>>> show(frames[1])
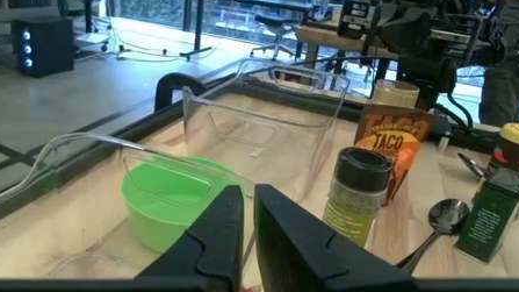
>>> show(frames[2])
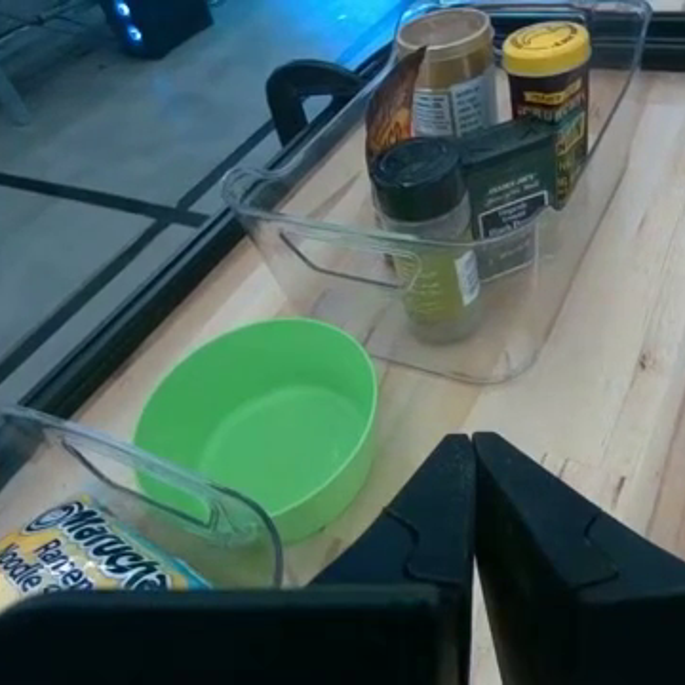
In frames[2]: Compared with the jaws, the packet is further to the left in the image.
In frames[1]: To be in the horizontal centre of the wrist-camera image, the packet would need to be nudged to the left.
